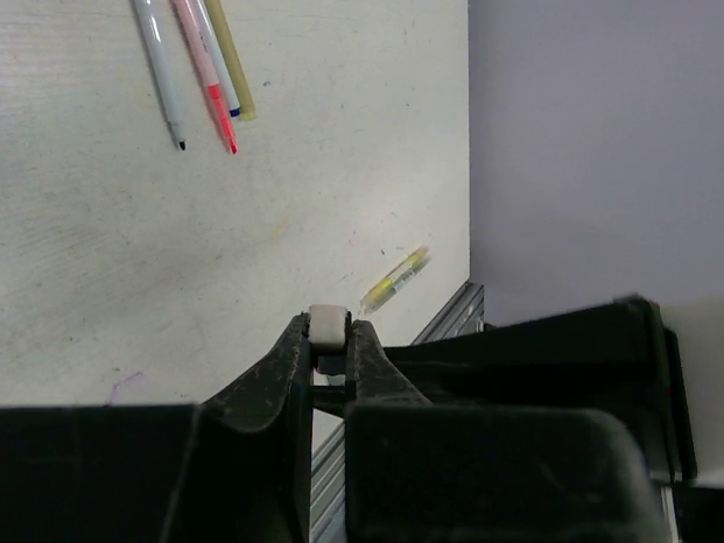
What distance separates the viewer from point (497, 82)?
66.9 cm

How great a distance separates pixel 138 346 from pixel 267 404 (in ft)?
0.751

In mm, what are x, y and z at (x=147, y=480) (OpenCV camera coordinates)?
(-15, 14, 31)

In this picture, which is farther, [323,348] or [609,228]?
[609,228]

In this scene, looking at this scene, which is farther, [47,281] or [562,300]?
[562,300]

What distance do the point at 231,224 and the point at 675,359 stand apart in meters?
0.265

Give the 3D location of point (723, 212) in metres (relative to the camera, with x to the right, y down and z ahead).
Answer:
(0.473, -0.077, 0.603)

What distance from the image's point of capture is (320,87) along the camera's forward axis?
0.381 m

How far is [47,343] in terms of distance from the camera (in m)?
0.228

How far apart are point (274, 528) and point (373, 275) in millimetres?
439

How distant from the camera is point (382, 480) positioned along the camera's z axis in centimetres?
3.1

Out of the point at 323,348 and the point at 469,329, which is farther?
the point at 469,329

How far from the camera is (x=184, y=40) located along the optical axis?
10.53 inches

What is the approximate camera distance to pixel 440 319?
0.714 meters

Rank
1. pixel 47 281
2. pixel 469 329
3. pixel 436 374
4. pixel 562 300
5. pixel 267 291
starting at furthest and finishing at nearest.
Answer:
1. pixel 469 329
2. pixel 562 300
3. pixel 267 291
4. pixel 47 281
5. pixel 436 374

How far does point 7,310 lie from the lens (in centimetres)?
21.1

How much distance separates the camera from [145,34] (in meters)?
0.246

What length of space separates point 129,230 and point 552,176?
610 millimetres

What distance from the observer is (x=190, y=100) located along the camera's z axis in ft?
0.912

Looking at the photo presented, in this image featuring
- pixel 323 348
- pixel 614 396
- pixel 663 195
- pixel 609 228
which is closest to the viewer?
pixel 323 348

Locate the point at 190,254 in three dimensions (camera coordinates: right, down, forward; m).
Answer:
(-0.112, -0.011, 0.296)

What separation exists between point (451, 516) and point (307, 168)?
1.213 feet

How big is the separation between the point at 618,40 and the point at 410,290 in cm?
41.0
